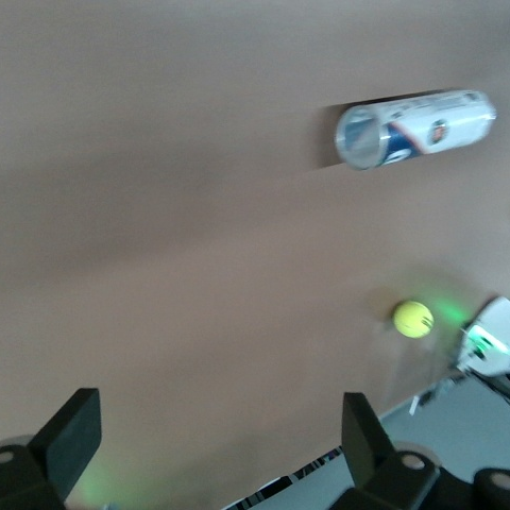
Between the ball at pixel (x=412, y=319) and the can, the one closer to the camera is the can.
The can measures 6.9 centimetres across.
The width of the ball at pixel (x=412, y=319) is 6.9 centimetres.
